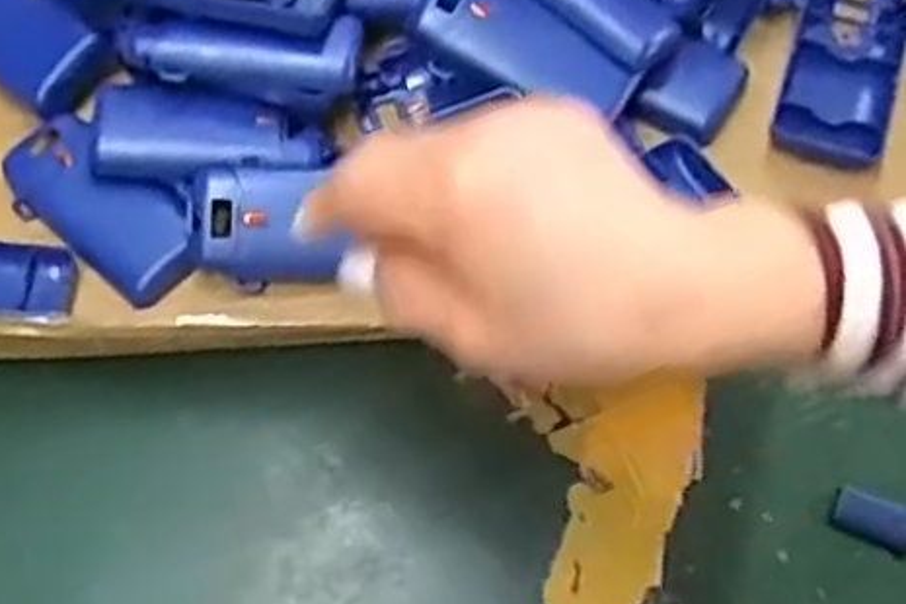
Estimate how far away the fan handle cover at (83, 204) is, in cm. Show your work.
Edge pixels: (22, 140), (187, 276)
Actual size: about 8.6 cm
Apparent size = sqrt((187 - 22)^2 + (276 - 140)^2) = 214 px
Focal length: about 1140 px
Distance from the camera = focal length * actual size / apparent size = 1140 * 8.6 / 214 = 45.8 cm
